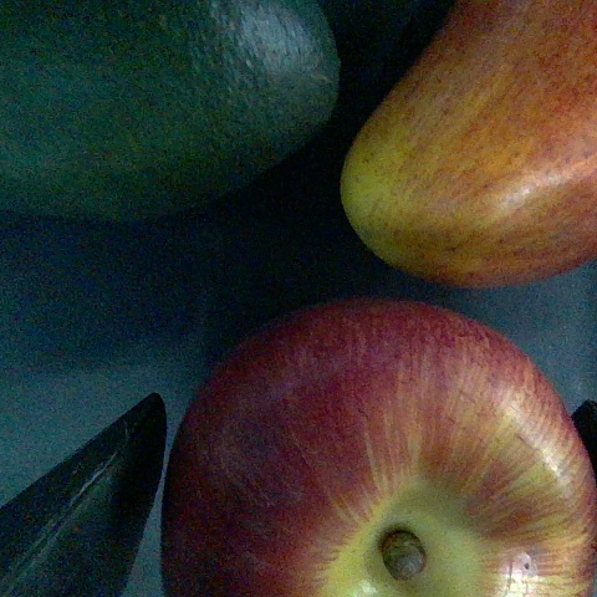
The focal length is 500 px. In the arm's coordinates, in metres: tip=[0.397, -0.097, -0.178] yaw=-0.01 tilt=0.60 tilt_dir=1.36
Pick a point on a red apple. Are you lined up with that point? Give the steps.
Red apple: at (366, 424)
Going straight down, the gripper lands at: (367, 415)
Error right in the picture ≈ -0.007 m
Error up in the picture ≈ 0.004 m
Picture right, in the arm's axes = (cos(yaw), sin(yaw)) = (cos(-0.01), sin(-0.01)) = (1.000, -0.010)
Picture up, in the arm's axes = (-sin(yaw), cos(yaw)) = (0.010, 1.000)
Move = error right × picture right + error up × picture up = -0.007 × (1.000, -0.010) + 0.004 × (0.010, 1.000) = (-0.007, 0.004) m
Target = tip + move = (0.397, -0.097) + (-0.007, 0.004) = (0.390, -0.093) m
Length of the move = √((-0.007)² + 0.004²) = 0.008 m
Lined up (within 0.02 m)? 0.008 < 0.02, so yes
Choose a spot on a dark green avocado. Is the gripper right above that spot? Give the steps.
Dark green avocado: at (117, 100)
Going straight down, the gripper lands at: (367, 415)
Error right in the picture ≈ -0.046 m
Error up in the picture ≈ 0.054 m
Picture right, in the arm's axes = (cos(yaw), sin(yaw)) = (cos(-0.01), sin(-0.01)) = (1.000, -0.010)
Picture up, in the arm's axes = (-sin(yaw), cos(yaw)) = (0.010, 1.000)
Move = error right × picture right + error up × picture up = -0.046 × (1.000, -0.010) + 0.054 × (0.010, 1.000) = (-0.045, 0.054) m
Target = tip + move = (0.397, -0.097) + (-0.045, 0.054) = (0.352, -0.043) m
Length of the move = √((-0.045)² + 0.054²) = 0.070 m
Lined up (within 0.02 m)? 0.070 ≥ 0.02, so no
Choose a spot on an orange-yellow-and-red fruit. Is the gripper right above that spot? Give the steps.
Orange-yellow-and-red fruit: at (554, 137)
Going straight down, the gripper lands at: (367, 415)
Error right in the picture ≈ 0.025 m
Error up in the picture ≈ 0.050 m
Picture right, in the arm's axes = (cos(yaw), sin(yaw)) = (cos(-0.01), sin(-0.01)) = (1.000, -0.010)
Picture up, in the arm's axes = (-sin(yaw), cos(yaw)) = (0.010, 1.000)
Move = error right × picture right + error up × picture up = 0.025 × (1.000, -0.010) + 0.050 × (0.010, 1.000) = (0.026, 0.050) m
Target = tip + move = (0.397, -0.097) + (0.026, 0.050) = (0.423, -0.047) m
Length of the move = √(0.026² + 0.050²) = 0.056 m
Lined up (within 0.02 m)? 0.056 ≥ 0.02, so no
